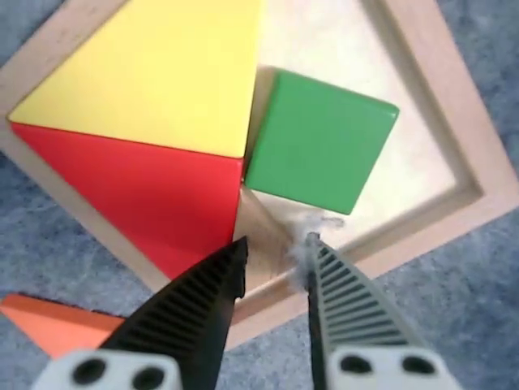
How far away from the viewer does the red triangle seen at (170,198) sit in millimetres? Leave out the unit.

113

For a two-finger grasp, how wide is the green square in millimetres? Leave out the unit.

34

